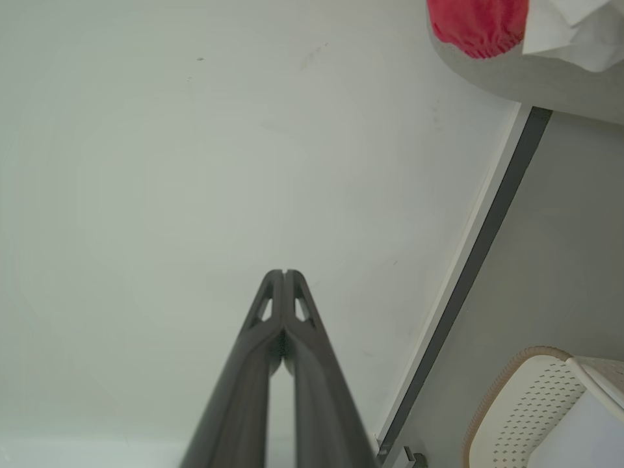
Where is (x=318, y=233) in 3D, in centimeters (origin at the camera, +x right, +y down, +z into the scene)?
(1.0, -0.1, 61.6)

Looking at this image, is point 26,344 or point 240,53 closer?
point 240,53

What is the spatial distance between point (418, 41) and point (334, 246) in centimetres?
37.0

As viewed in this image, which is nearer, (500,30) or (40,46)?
(500,30)

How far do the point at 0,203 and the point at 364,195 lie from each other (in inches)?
25.59

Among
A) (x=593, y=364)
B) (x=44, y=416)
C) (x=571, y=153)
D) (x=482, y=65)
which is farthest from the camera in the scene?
(x=44, y=416)

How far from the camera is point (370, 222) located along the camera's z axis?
621mm

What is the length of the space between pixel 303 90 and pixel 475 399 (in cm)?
69.4

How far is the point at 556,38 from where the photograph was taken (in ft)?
0.494

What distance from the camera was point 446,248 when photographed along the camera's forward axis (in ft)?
2.209

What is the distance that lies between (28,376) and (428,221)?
97.5 cm

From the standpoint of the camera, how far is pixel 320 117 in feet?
1.701

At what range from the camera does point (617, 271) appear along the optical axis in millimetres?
437

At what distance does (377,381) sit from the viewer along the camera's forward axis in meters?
0.842

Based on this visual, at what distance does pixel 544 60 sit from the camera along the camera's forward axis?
22.8 cm

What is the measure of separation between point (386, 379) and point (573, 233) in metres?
0.553

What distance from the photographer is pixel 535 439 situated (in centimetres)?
46.2

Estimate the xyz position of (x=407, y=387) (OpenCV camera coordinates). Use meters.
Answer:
(0.253, 0.409, 0.854)

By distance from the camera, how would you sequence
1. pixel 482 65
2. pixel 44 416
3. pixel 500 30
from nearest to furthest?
1. pixel 500 30
2. pixel 482 65
3. pixel 44 416

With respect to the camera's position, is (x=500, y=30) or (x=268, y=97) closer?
(x=500, y=30)

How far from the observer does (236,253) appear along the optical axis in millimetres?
613

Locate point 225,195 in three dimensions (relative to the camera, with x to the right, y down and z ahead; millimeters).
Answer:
(-156, -67, 556)

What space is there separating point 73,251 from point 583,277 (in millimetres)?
859
